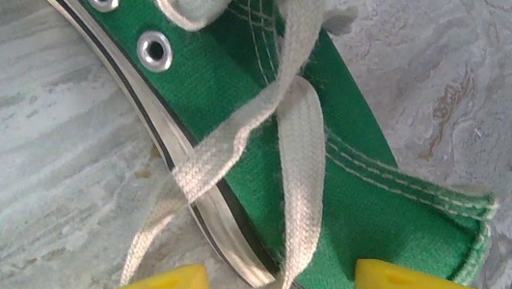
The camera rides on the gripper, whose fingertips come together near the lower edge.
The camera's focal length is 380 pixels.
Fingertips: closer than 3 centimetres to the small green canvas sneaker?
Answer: no
